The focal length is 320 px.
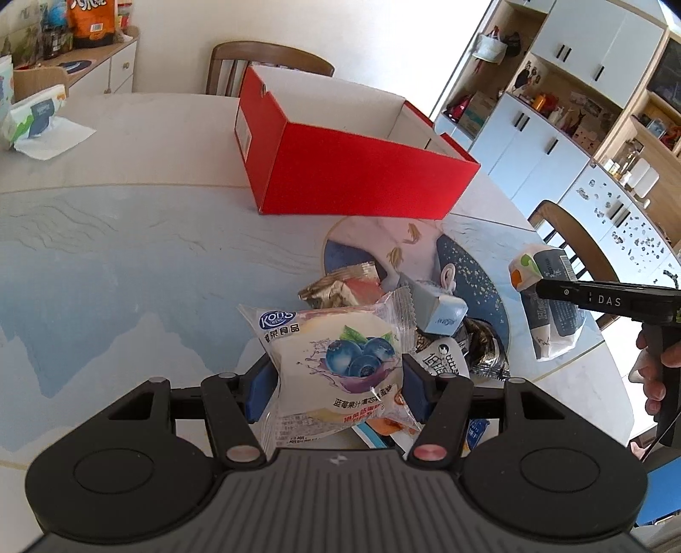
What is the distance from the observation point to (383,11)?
87.2 cm

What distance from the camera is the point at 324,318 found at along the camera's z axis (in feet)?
0.462

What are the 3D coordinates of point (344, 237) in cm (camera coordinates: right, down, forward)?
(0.9, -5.0, 34.8)

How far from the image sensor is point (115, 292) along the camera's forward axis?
0.209 metres

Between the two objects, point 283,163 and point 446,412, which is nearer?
point 446,412

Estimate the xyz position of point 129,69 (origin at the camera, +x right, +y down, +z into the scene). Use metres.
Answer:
(-0.691, -0.711, 0.709)

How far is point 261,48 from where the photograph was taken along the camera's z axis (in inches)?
34.55

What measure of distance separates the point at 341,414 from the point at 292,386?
25mm

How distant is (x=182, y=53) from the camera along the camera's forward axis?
81.5 cm

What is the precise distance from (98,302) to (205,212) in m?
0.144

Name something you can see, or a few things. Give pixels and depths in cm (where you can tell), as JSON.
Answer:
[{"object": "small light-blue carton", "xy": [439, 309], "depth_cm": 23.4}, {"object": "tissue pack", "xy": [34, 115]}, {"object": "blueberry pastry packet", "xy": [336, 353], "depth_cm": 13.1}, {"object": "open red box", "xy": [358, 170], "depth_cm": 31.8}]

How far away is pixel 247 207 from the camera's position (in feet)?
1.064

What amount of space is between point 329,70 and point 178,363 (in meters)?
1.145

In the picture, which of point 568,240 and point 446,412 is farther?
point 568,240

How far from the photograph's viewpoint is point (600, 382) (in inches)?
14.24

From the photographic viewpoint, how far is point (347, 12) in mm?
860

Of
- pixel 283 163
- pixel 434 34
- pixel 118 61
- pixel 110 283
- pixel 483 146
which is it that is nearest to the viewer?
pixel 110 283

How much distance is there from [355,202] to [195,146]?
0.228 m
